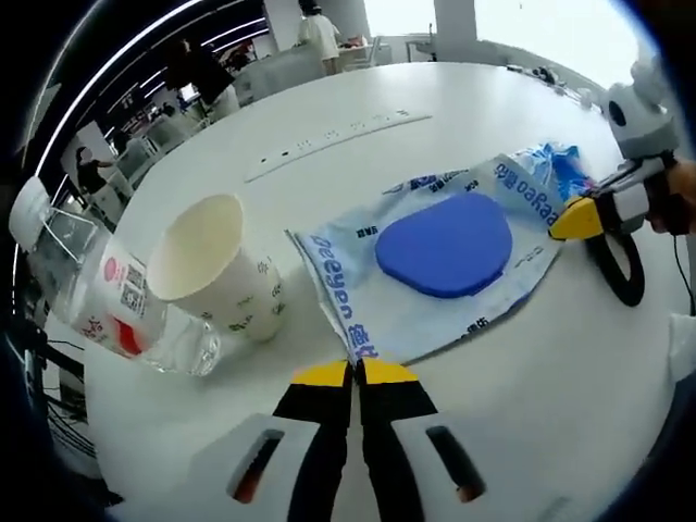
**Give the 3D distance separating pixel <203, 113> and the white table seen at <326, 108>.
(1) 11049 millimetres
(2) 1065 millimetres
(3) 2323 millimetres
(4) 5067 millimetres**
(3) 2323 millimetres

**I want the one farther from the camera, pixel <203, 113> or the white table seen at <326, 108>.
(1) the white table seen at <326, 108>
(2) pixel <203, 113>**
(2) pixel <203, 113>

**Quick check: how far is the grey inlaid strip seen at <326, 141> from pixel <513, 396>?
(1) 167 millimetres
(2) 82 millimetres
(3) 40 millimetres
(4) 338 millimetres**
(4) 338 millimetres

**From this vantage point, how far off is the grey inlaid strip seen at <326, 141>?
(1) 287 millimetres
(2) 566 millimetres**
(1) 287 millimetres

